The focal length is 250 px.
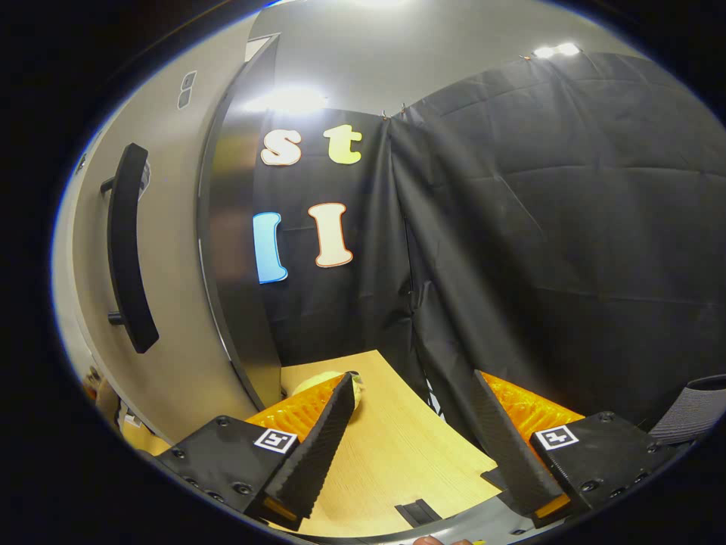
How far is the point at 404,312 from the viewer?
3.532ft

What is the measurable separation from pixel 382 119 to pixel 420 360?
1.500 m

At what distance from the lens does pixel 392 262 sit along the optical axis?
1.078 meters

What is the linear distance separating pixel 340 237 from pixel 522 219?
74.8 centimetres

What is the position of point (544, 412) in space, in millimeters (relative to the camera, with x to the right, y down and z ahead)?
(78, 74, 68)

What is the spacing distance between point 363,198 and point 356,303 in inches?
22.69

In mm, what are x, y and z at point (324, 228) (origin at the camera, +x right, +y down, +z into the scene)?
(-169, -215, 1017)

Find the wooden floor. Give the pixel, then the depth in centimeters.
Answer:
(387, 454), 38.9 centimeters

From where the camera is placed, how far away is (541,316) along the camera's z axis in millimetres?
500

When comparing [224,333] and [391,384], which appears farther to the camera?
[391,384]

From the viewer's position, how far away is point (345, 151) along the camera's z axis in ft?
3.527

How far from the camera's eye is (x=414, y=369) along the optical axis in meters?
1.040

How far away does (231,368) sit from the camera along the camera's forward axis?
31.3cm

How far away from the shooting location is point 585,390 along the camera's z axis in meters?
0.345

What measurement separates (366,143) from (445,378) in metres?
1.346

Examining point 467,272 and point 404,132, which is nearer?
point 467,272

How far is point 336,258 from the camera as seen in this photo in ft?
3.439
